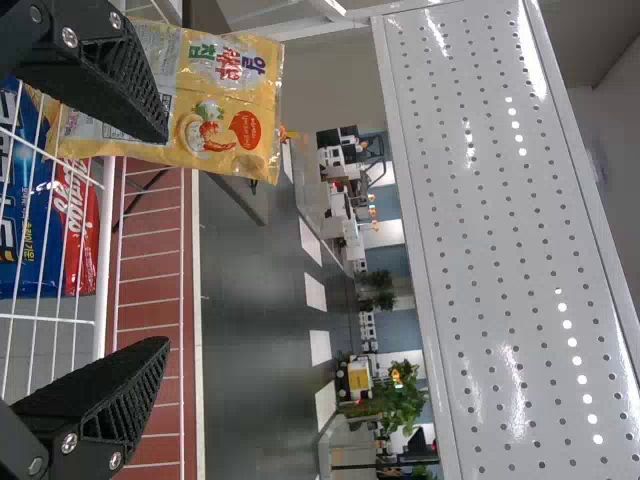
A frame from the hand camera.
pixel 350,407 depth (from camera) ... 6436mm.
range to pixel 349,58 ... 2017mm.
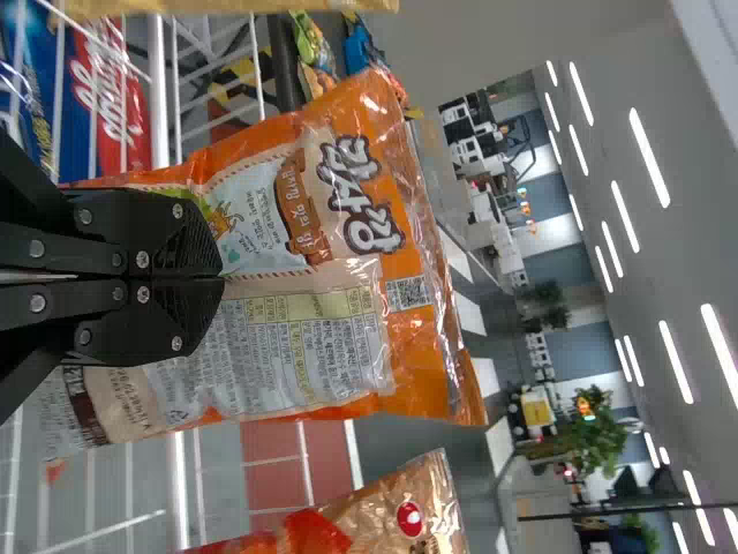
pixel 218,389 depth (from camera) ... 161mm.
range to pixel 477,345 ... 5888mm.
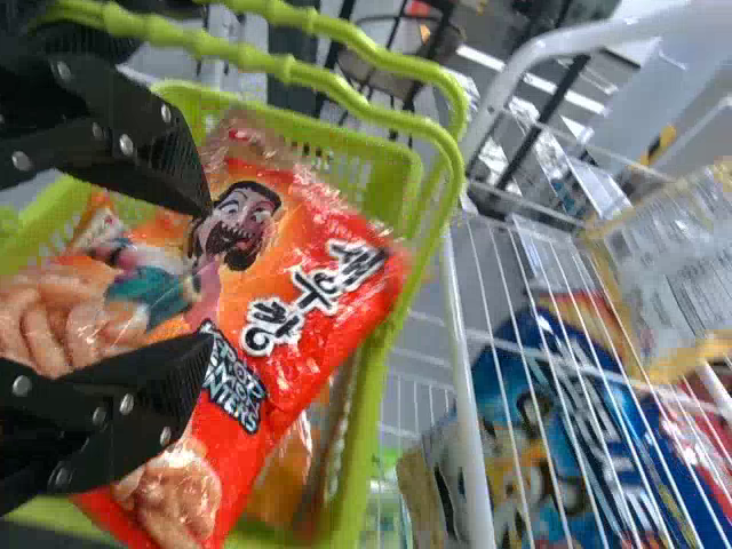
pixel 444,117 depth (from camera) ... 3434mm.
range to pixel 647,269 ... 388mm.
